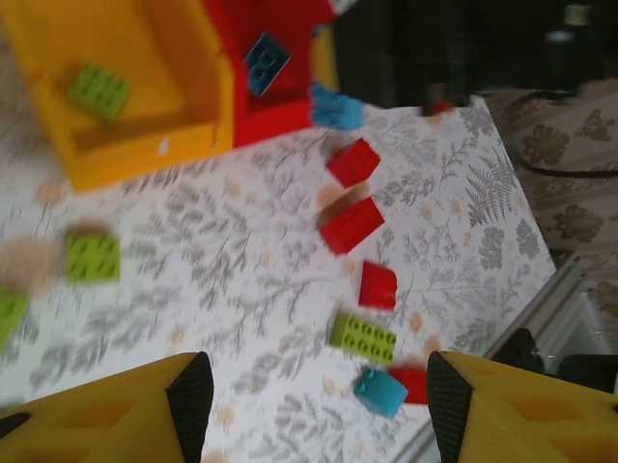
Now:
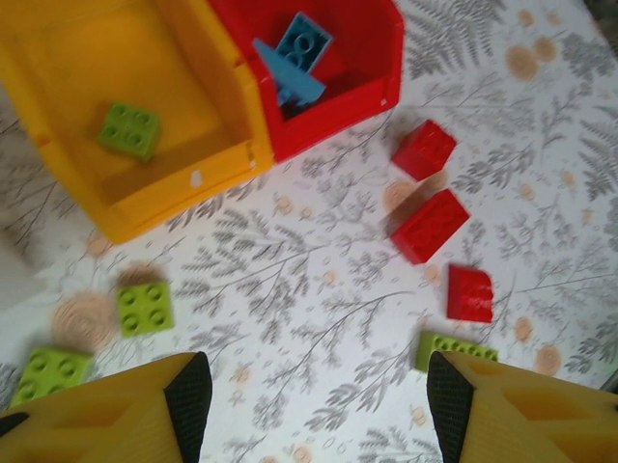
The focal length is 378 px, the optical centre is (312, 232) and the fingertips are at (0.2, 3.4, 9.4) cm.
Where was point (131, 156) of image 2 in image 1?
[98, 117]
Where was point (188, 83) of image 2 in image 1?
[159, 64]
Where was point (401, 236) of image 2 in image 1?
[328, 231]
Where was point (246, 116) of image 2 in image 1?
[218, 100]
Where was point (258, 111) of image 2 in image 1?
[229, 98]
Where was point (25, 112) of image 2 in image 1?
[21, 45]
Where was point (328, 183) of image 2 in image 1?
[272, 177]
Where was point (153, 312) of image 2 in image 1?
[103, 264]
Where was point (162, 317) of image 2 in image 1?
[111, 270]
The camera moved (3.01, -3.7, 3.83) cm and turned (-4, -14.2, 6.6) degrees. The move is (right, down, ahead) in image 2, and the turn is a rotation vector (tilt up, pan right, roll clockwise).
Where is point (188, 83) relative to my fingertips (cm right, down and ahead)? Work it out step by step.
Match in image 1: (159, 64)
Lens distortion: small
With the camera's turn undone = (159, 64) rotated by (4, 14.2, -6.6) degrees = (238, 58)
Disparity in x = 238 − 188 = 50 px
Pixels from centre = 238 − 312 = -74 px
Depth = (focal length × move right − pixels from centre × move ahead) ÷ disparity = (378 × 3.01 − (-74) × 3.83) ÷ 50 = (1137.78 − (-283.42)) ÷ 50 = 1421.2 ÷ 50 = 28.4 cm
Right of the camera = (x − centre x) × depth ÷ focal length = (188 − 312) × 28.4 ÷ 378 = -9.3 cm
Down from the camera = (y − centre y) × depth ÷ focal length = (83 − 232) × 28.4 ÷ 378 = -11.2 cm
From the fingertips = (right, down, depth) − fingertips = (-9.3, -11.2, 28.4) − (0.2, 3.4, 9.4) = (-9.5, -14.6, 19.0) cm
Would closing now pinch that exact spot? no
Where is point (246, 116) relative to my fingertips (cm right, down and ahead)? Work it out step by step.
Match in image 1: (218, 100)
Lens distortion: small
With the camera's turn undone = (218, 100) rotated by (4, 14.2, -6.6) degrees = (296, 81)
Disparity in x = 296 − 246 = 50 px
Pixels from centre = 296 − 312 = -16 px
Depth = (focal length × move right − pixels from centre × move ahead) ÷ disparity = (378 × 3.01 − (-16) × 3.83) ÷ 50 = (1137.78 − (-61.28)) ÷ 50 = 1199.06 ÷ 50 = 24.0 cm
Right of the camera = (x − centre x) × depth ÷ focal length = (246 − 312) × 24.0 ÷ 378 = -4.2 cm
Down from the camera = (y − centre y) × depth ÷ focal length = (116 − 232) × 24.0 ÷ 378 = -7.4 cm
From the fingertips = (right, down, depth) − fingertips = (-4.2, -7.4, 24.0) − (0.2, 3.4, 9.4) = (-4.4, -10.8, 14.6) cm
Would closing now pinch that exact spot? no
